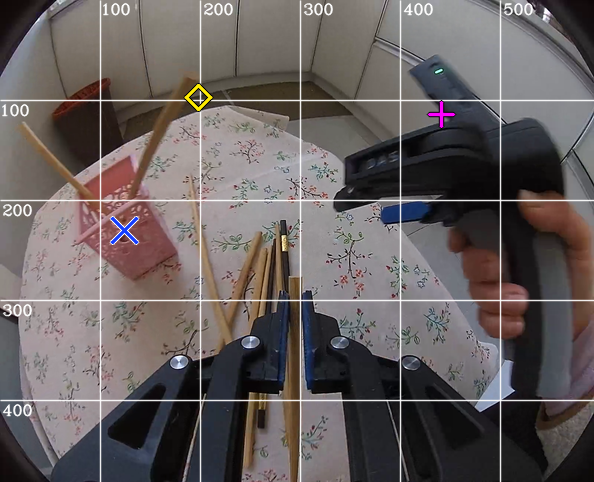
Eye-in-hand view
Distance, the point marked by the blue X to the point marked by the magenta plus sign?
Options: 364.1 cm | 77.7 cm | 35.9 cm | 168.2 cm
77.7 cm
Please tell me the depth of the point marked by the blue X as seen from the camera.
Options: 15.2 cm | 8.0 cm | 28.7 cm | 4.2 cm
15.2 cm
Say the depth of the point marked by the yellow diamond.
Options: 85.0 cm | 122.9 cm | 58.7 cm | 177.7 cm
85.0 cm
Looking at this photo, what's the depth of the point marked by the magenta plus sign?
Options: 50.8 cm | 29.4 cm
50.8 cm
